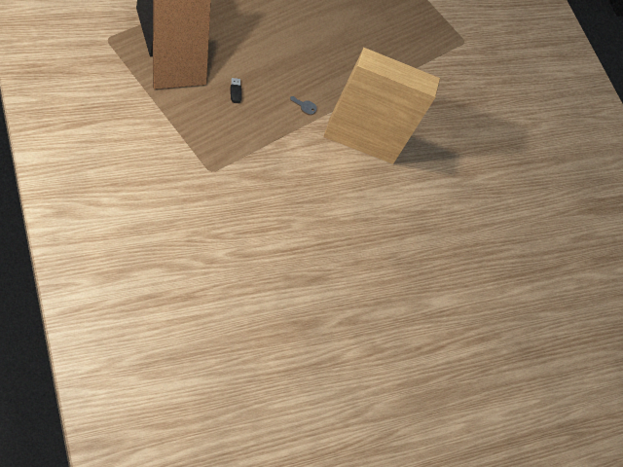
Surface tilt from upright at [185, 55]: 24°
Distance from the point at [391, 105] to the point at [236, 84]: 22.3 cm
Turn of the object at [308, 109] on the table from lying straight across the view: 27°
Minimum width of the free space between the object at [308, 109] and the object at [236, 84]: 6.9 cm
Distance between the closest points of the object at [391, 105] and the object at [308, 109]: 2.1 cm
